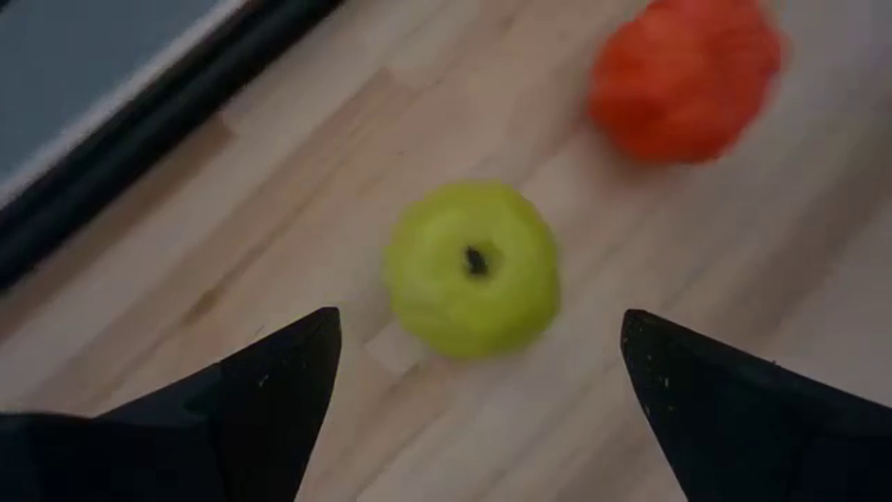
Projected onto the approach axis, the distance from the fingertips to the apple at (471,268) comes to 5 cm.
